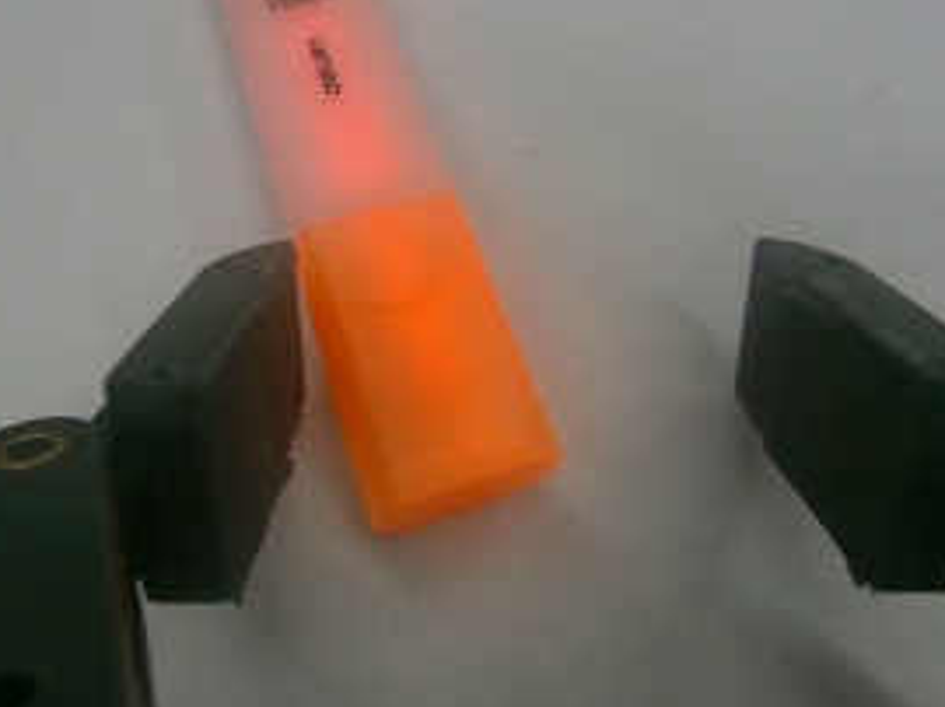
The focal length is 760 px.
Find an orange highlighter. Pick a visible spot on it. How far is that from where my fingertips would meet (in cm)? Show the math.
Where the fingertips would meet: pixel (528, 345), depth ≈ 11.2 cm
Orange highlighter: pixel (446, 428), depth ≈ 9.0 cm
Ahead = object depth - fingertip depth = 9.0 - 11.2 = -2.2 cm
Right of the fingertips ≈ -1.1 cm
Down from the fingertips ≈ 0.9 cm
Straight-line distance = √(ahead² + right² + down²) = √((-2.2)² + (-1.1)² + 0.9²) = 2.6 cm
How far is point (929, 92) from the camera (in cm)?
13.2
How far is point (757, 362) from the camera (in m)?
0.09
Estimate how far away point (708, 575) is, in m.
0.10
